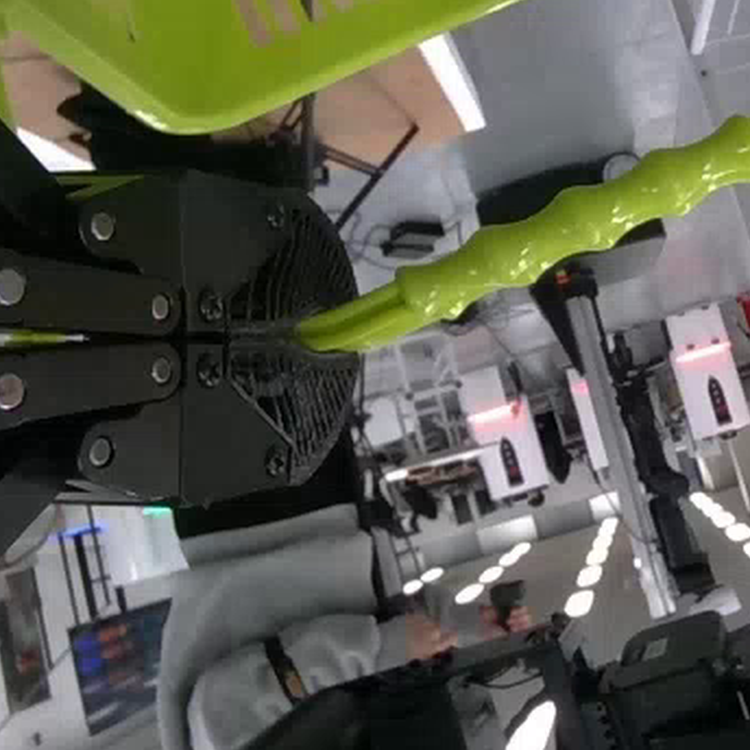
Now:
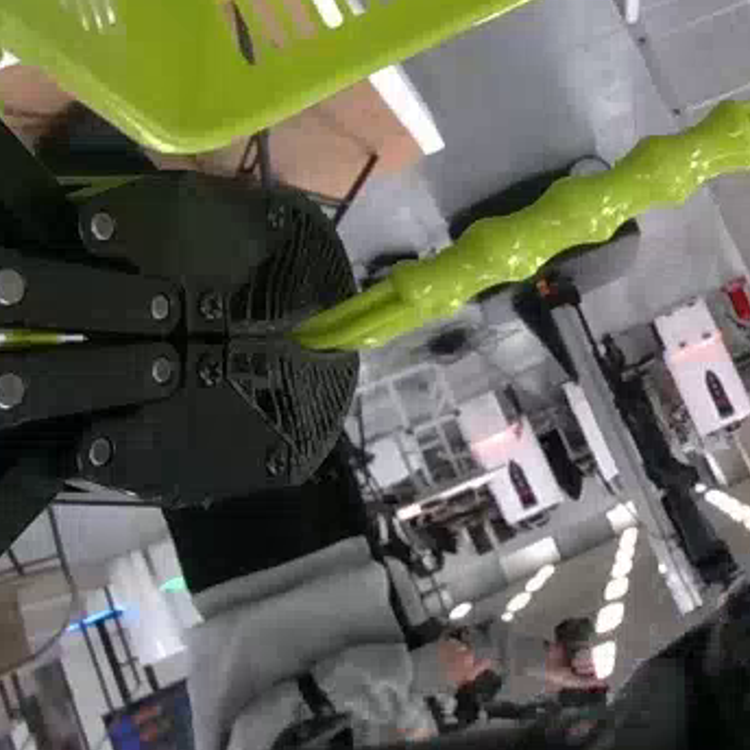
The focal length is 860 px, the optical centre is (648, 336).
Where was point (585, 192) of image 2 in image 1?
moved
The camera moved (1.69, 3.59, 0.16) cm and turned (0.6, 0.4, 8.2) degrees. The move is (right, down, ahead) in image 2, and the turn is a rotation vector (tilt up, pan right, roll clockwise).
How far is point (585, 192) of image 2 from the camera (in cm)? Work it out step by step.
Match in image 1: it moved, so can't triangulate
Estimated depth ≈ 18.3 cm
